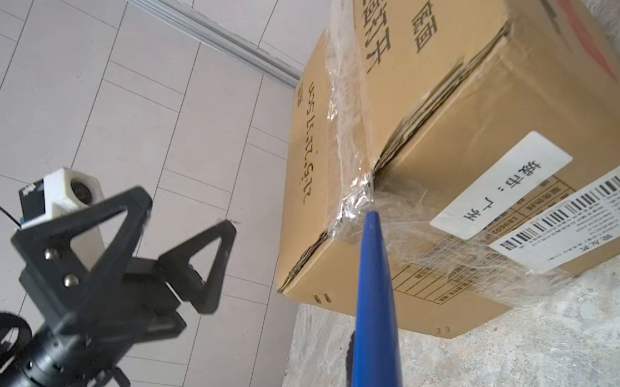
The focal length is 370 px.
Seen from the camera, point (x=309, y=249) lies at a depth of 23.7 cm.
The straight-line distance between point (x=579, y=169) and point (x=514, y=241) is 5.5 cm.
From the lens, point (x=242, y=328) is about 76.2 cm away.
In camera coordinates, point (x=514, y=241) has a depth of 20.7 cm.
